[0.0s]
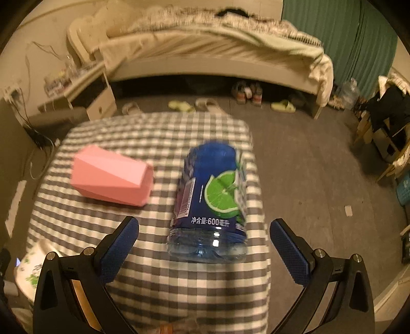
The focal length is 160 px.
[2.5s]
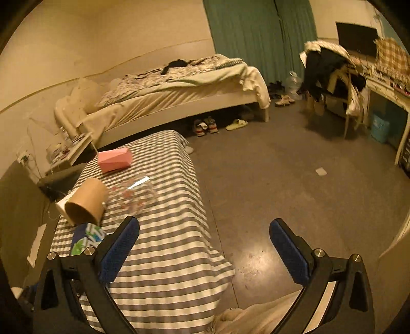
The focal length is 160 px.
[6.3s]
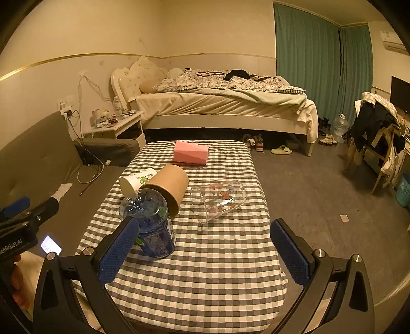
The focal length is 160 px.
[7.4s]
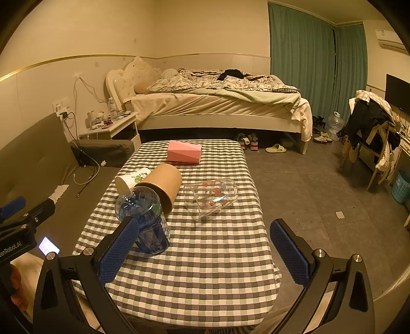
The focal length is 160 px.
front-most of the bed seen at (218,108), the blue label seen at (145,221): the blue label
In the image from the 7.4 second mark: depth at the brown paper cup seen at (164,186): 286 mm
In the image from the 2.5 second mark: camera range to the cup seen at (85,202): 231 mm
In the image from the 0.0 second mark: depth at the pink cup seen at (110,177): 148 mm
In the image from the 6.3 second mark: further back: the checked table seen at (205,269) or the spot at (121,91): the spot at (121,91)
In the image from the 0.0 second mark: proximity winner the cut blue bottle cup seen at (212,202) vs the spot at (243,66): the cut blue bottle cup seen at (212,202)
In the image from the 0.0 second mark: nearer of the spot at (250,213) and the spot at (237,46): the spot at (250,213)
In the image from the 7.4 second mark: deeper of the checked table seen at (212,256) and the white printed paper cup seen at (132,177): the white printed paper cup
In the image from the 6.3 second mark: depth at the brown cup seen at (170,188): 280 mm
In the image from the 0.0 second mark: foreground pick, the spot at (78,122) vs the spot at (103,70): the spot at (78,122)
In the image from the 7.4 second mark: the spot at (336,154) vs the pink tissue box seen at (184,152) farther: the spot at (336,154)
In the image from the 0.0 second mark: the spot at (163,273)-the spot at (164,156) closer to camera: the spot at (163,273)
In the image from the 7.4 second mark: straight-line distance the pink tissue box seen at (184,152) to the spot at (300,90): 3170 mm
